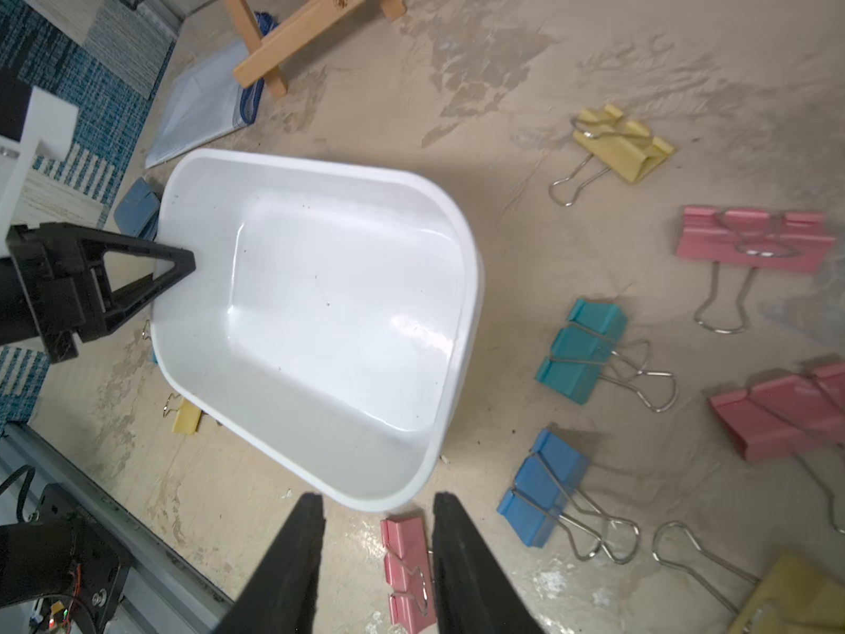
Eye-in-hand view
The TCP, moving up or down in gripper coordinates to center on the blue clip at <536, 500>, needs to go 3 inches down.
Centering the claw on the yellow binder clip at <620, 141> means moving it 6 inches to the right and 3 inches up.
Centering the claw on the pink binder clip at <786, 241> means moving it 7 inches to the right and 2 inches up.
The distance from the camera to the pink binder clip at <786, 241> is 6 inches.
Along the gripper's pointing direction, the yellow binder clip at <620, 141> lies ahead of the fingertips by 7 inches.
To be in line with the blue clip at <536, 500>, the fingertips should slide 3 inches to the right.
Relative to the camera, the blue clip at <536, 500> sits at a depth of 7 inches.
